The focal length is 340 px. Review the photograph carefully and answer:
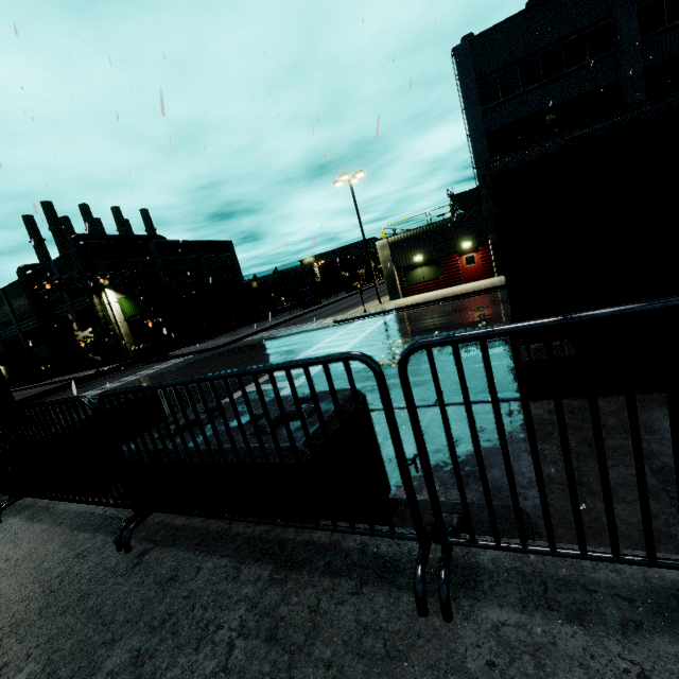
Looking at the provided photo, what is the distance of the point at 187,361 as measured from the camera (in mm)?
27391

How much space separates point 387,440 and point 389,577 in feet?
13.6

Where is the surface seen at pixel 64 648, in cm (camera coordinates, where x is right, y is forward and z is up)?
(-127, 156, -142)

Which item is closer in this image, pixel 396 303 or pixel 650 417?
pixel 650 417

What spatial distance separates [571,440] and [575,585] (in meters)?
3.69

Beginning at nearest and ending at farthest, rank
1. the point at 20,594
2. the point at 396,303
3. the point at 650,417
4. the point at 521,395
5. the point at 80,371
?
the point at 521,395
the point at 20,594
the point at 650,417
the point at 396,303
the point at 80,371

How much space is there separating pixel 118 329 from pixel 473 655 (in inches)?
1900

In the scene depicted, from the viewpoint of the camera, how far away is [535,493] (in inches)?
141

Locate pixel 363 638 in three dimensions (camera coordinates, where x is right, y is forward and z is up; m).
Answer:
(0.09, 1.25, -1.10)

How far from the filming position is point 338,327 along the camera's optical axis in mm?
22703

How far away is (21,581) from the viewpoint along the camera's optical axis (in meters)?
2.13

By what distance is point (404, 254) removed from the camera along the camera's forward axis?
2656cm

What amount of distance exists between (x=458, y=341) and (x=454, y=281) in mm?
26210

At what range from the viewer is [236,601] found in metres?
1.56

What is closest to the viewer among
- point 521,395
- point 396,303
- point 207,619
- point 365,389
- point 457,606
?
point 521,395

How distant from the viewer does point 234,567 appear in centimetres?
177

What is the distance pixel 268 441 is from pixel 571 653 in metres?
1.61

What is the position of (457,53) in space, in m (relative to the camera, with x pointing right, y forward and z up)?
(7.55, 21.67, 18.25)

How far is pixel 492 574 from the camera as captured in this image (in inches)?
53.4

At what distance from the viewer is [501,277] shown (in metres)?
23.2

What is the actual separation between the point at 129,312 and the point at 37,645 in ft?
161

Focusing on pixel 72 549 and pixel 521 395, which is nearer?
pixel 521 395
